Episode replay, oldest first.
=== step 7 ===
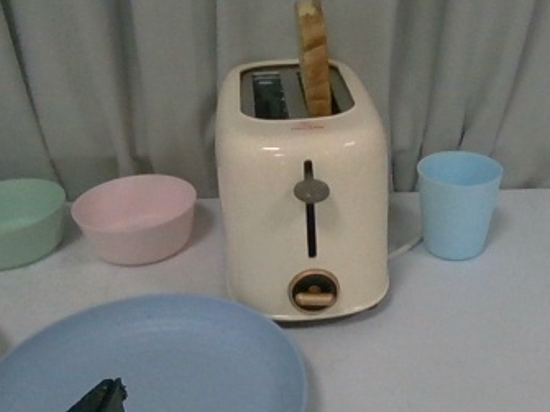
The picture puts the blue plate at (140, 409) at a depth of 454 millimeters.
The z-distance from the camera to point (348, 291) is 507 millimeters.
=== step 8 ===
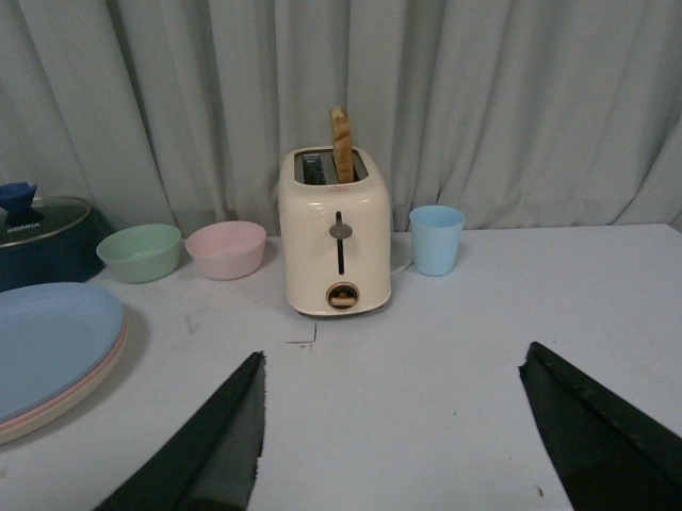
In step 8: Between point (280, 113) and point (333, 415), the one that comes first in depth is point (333, 415).
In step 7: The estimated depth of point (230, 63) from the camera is 636 millimeters.
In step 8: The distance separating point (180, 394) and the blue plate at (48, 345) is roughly 189 millimeters.
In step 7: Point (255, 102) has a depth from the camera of 546 millimeters.
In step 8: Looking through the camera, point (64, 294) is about 541 millimeters away.
